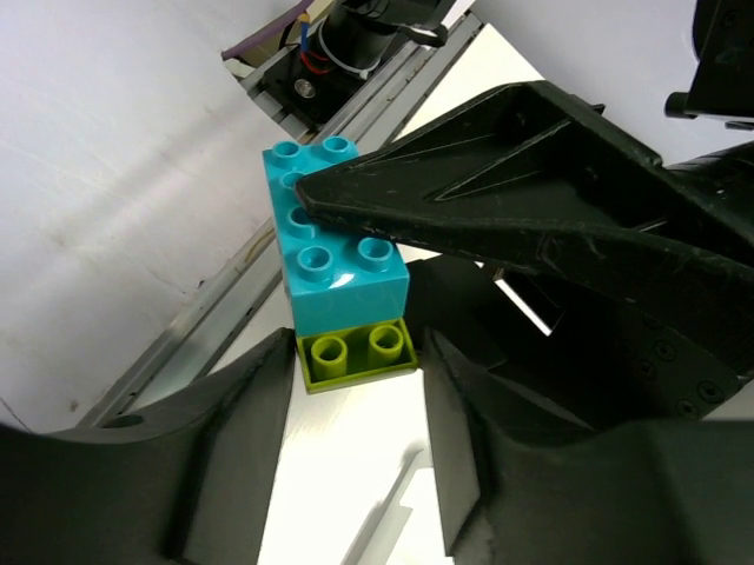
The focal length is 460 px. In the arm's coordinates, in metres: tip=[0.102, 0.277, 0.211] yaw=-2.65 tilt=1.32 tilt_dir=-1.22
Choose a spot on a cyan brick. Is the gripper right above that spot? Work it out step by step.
Cyan brick: at (336, 254)
Where the gripper would land: (357, 340)
Gap right in the picture ~ -0.021 m
Gap up in the picture ~ 0.014 m
Picture right, in the arm's axes = (cos(yaw), sin(yaw)) = (cos(-2.65), sin(-2.65)) = (-0.882, -0.472)
Picture up, in the arm's axes = (-sin(yaw), cos(yaw)) = (0.472, -0.882)
Move = gap right * picture right + gap up * picture up = -0.021 * (-0.882, -0.472) + 0.014 * (0.472, -0.882) = (0.025, -0.002) m
Goal = tip + move = (0.102, 0.277) + (0.025, -0.002) = (0.127, 0.275) m
Length of the move = sqrt(0.025**2 + (-0.002)**2) = 0.025 m
Lined up (within 0.02 m)? 0.025 >= 0.02, so no
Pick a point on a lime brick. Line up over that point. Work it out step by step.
Lime brick: at (354, 350)
Where the gripper would land: (357, 340)
Gap right in the picture ~ -0.008 m
Gap up in the picture ~ -0.007 m
Picture right, in the arm's axes = (cos(yaw), sin(yaw)) = (cos(-2.65), sin(-2.65)) = (-0.882, -0.472)
Picture up, in the arm's axes = (-sin(yaw), cos(yaw)) = (0.472, -0.882)
Move = gap right * picture right + gap up * picture up = -0.008 * (-0.882, -0.472) + (-0.007) * (0.472, -0.882) = (0.004, 0.010) m
Goal = tip + move = (0.102, 0.277) + (0.004, 0.010) = (0.106, 0.287) m
Length of the move = sqrt(0.004**2 + 0.010**2) = 0.011 m
Already lined up (within 0.02 m)? 0.011 < 0.02, so yes
